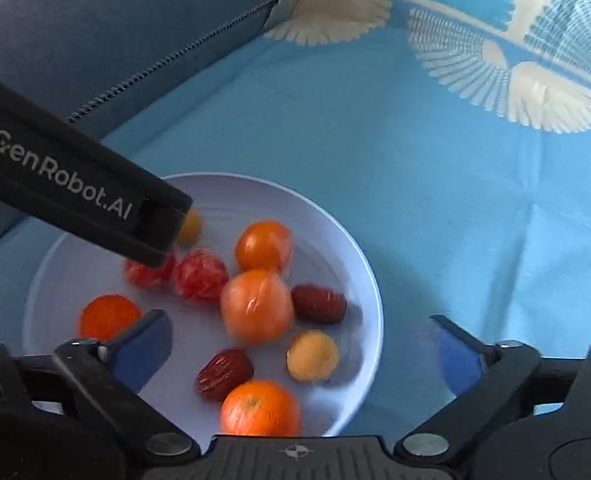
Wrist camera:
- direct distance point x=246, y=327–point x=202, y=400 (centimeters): 4.6
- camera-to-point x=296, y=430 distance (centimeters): 19.1
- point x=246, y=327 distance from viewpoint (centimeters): 22.2
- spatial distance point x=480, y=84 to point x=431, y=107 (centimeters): 9.4
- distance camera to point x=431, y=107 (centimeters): 40.7
